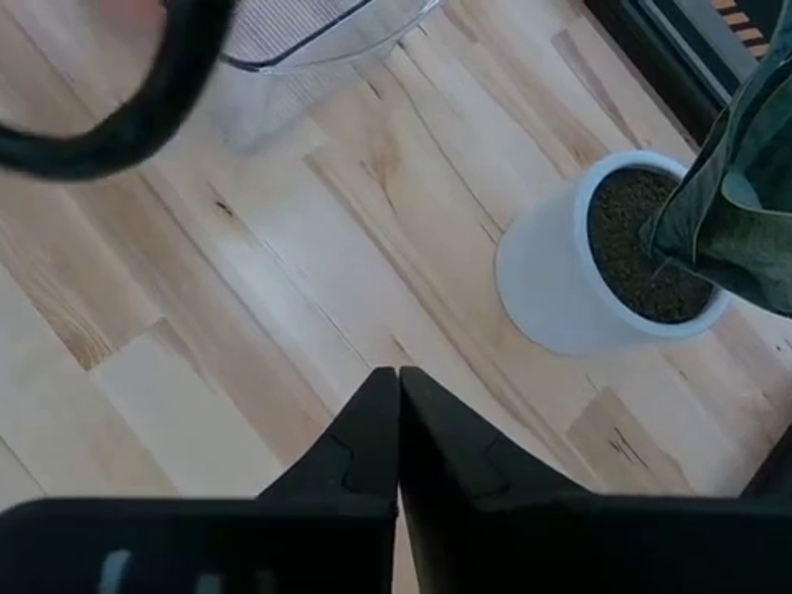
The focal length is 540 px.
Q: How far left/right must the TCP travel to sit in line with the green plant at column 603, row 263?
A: 11.0 cm right.
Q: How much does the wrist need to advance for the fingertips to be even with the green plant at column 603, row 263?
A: 14.5 cm.
